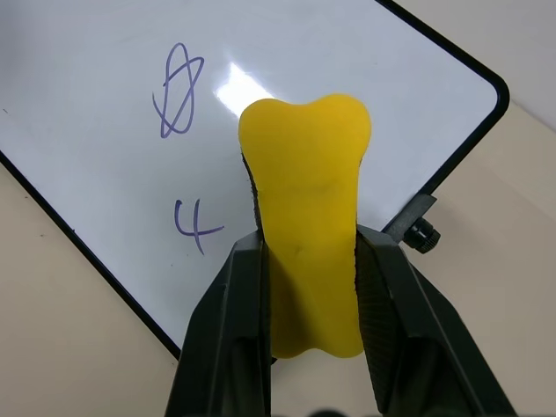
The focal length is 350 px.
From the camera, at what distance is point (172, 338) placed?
6.77 inches

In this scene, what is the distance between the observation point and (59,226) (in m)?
0.18

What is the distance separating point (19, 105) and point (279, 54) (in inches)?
5.75

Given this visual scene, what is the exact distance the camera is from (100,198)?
18.0cm

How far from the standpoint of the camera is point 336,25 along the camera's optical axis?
0.547ft

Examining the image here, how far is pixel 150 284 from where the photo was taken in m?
0.17

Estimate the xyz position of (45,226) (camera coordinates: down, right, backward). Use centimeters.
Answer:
(1.0, -12.5, -18.4)

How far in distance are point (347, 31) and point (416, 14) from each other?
0.110ft

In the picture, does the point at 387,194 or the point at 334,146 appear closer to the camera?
the point at 334,146

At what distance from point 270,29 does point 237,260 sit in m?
0.14

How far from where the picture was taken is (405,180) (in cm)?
15.7

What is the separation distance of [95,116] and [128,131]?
21 millimetres

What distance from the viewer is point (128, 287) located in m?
0.18

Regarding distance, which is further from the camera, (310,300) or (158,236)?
(158,236)

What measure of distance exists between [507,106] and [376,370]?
135 mm

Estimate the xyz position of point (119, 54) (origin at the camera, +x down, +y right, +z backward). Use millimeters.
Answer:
(-82, -84, -183)

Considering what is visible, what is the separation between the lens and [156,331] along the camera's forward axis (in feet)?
0.57

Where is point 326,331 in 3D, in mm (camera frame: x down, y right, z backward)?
(33, 13, -94)

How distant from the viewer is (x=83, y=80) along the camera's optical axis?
0.606 feet

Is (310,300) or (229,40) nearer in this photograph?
(310,300)

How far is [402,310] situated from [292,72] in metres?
0.14
